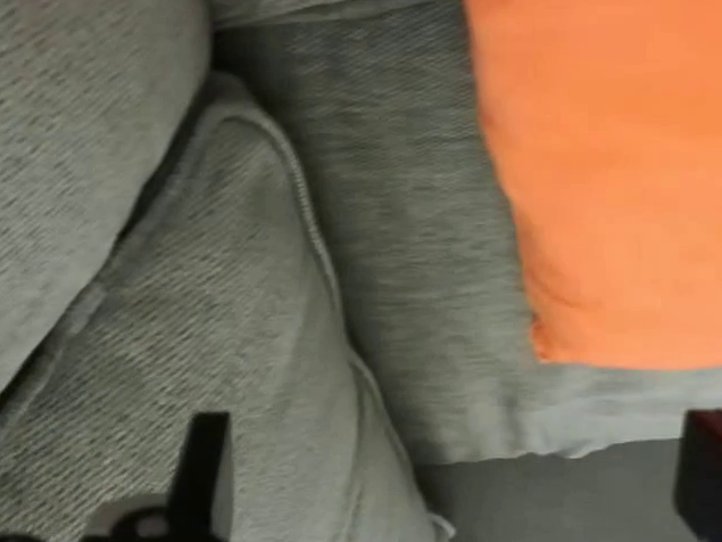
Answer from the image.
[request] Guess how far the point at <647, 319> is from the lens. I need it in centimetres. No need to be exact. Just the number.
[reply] 35
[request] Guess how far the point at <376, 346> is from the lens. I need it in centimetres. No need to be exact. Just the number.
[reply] 63
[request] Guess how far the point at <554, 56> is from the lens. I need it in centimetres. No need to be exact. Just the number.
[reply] 27
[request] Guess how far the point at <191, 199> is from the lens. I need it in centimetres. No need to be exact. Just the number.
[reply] 37
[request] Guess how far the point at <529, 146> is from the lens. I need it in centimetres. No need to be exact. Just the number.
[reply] 31
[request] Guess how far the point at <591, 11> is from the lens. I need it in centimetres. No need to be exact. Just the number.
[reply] 26
